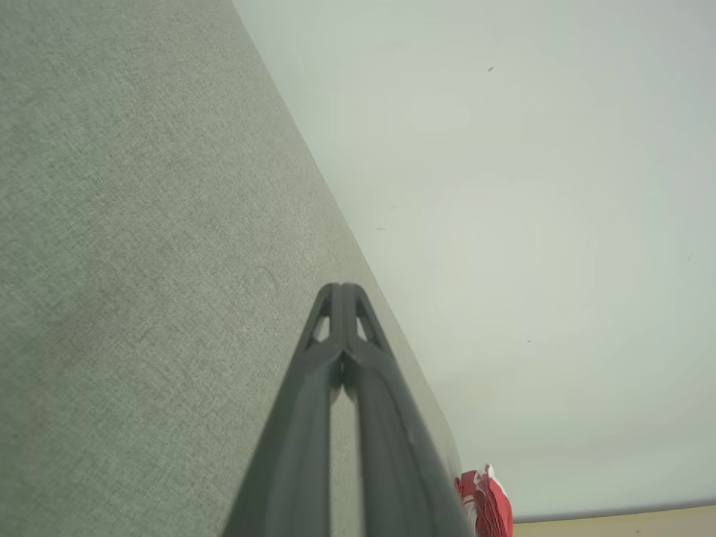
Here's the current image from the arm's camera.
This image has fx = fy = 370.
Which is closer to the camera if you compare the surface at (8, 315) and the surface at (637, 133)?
the surface at (8, 315)
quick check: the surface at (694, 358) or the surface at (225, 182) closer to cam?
the surface at (225, 182)
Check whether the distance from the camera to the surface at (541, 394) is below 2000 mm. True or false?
true
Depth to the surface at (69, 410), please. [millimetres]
about 119 mm
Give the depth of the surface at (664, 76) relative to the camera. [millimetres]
about 527 mm
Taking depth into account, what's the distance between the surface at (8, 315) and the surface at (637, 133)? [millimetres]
about 743 mm
